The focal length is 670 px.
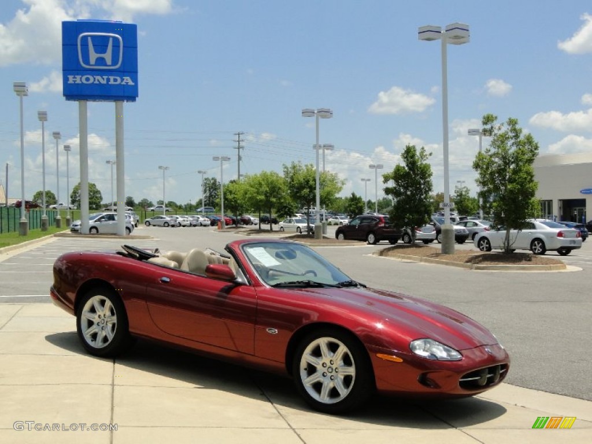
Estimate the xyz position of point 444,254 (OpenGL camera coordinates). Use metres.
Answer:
(5.15, -1.14, -23.25)

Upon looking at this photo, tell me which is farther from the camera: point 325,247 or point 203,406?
point 325,247

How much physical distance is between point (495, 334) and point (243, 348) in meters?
4.55

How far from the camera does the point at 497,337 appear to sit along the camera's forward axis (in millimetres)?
8703

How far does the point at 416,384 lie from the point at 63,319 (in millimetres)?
5583

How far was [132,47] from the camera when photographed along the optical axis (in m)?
39.2

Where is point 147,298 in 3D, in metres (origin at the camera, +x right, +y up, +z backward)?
(-1.40, -0.72, -6.30)

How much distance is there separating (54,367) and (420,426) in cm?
329

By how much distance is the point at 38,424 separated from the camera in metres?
4.46

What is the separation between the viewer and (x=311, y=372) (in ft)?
17.3

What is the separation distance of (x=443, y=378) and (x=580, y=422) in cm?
141

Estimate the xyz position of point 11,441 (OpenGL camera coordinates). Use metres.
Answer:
(-1.74, -1.35, -4.11)

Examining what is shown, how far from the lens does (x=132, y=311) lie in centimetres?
640

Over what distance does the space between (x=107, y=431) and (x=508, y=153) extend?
1889cm

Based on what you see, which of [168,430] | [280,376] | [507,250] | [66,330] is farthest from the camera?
[507,250]

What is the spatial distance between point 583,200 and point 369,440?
62.4 metres

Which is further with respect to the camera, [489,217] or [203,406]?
[489,217]

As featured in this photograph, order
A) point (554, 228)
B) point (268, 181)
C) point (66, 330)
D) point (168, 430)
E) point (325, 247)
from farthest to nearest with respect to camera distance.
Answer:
1. point (268, 181)
2. point (325, 247)
3. point (554, 228)
4. point (66, 330)
5. point (168, 430)

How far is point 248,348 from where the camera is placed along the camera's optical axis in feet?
18.4

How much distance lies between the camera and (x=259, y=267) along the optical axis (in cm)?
598

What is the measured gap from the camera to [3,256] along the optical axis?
21.4m

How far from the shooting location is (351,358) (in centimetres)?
507

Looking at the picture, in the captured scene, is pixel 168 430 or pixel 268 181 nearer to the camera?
pixel 168 430
